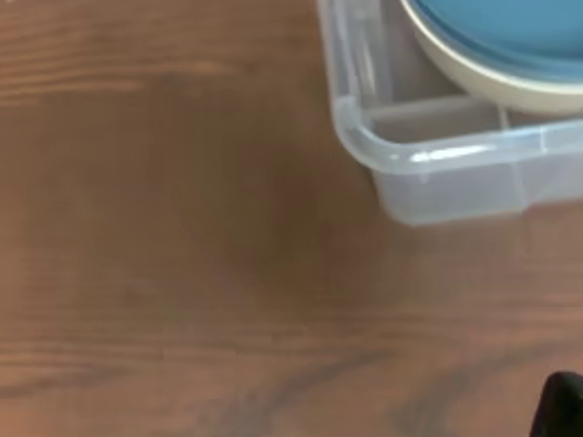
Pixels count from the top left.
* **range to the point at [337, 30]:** 311 mm
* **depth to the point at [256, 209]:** 433 mm
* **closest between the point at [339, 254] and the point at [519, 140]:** the point at [519, 140]
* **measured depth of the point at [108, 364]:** 413 mm
